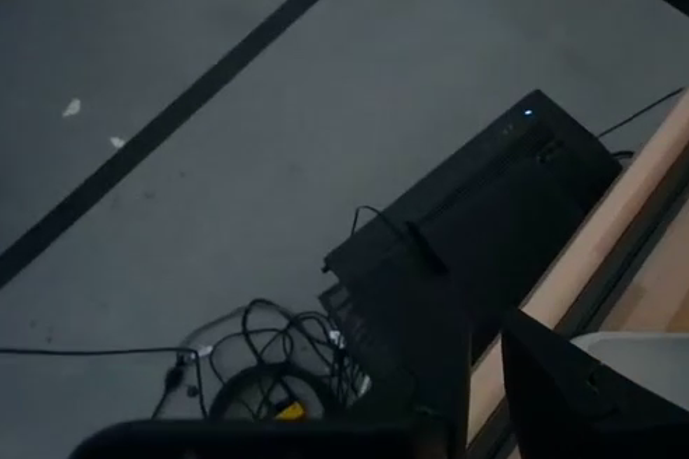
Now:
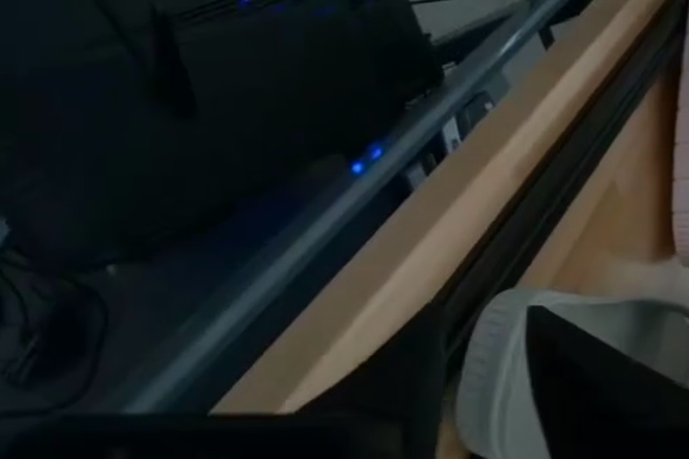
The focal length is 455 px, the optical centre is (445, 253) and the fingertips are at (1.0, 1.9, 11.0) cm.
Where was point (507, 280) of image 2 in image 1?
[580, 328]
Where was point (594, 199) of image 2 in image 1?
out of view
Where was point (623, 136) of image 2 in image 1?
out of view
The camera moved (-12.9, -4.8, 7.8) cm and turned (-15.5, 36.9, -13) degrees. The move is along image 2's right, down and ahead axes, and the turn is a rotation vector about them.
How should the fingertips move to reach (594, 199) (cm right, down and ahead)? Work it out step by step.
Same point in image 1: out of view, so can't triangulate
Estimated depth: about 28.3 cm
Right of the camera = (x - centre x) * depth / focal length = (594 - 445) * 28.3 / 455 = 9.3 cm
Down from the camera = (y - centre y) * depth / focal length = (199 - 253) * 28.3 / 455 = -3.4 cm
From the fingertips = (right, down, depth) - fingertips = (9.3, -3.4, 28.3) - (1.0, 1.9, 11.0) = (8.3, -5.3, 17.3) cm
Between the fingers? no
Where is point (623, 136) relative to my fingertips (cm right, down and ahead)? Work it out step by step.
Same point in image 1: out of view, so can't triangulate
Estimated depth: about 29.8 cm
Right of the camera = (x - centre x) * depth / focal length = (623 - 445) * 29.8 / 455 = 11.7 cm
Down from the camera = (y - centre y) * depth / focal length = (136 - 253) * 29.8 / 455 = -7.7 cm
From the fingertips = (right, down, depth) - fingertips = (11.7, -7.7, 29.8) - (1.0, 1.9, 11.0) = (10.7, -9.6, 18.8) cm
Between the fingers? no
